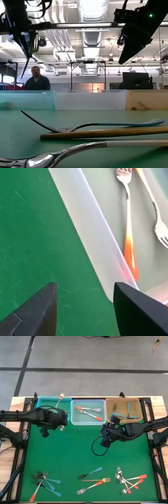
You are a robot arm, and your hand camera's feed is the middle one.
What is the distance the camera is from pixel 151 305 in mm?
82

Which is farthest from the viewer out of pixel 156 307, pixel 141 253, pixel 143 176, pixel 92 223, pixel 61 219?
pixel 143 176

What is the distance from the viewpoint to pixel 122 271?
0.708ft

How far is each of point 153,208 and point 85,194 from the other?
0.498 ft

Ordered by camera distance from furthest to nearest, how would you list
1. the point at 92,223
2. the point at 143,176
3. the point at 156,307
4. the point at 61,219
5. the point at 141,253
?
the point at 143,176 > the point at 141,253 > the point at 61,219 > the point at 92,223 > the point at 156,307

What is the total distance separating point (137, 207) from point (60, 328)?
0.645 feet

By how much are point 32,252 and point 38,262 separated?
0.013 m

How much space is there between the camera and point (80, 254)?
27.2 cm

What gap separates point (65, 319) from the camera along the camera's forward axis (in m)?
0.240

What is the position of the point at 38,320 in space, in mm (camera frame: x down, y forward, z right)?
(20, 67, -14)

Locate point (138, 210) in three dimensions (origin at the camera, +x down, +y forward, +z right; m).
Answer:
(-0.058, 0.331, 0.075)

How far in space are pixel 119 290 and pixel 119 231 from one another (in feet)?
0.693

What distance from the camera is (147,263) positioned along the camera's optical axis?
0.306 meters

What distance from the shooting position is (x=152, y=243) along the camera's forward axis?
0.320m

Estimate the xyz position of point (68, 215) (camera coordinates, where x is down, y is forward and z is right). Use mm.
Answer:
(-44, 281, -20)

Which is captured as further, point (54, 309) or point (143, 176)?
point (143, 176)

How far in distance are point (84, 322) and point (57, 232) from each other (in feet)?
0.344

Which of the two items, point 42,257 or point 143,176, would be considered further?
point 143,176

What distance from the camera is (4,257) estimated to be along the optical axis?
0.773ft

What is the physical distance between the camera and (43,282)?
0.799 feet

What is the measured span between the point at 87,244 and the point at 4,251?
0.092m

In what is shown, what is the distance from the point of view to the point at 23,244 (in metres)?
0.248

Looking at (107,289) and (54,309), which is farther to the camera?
(107,289)
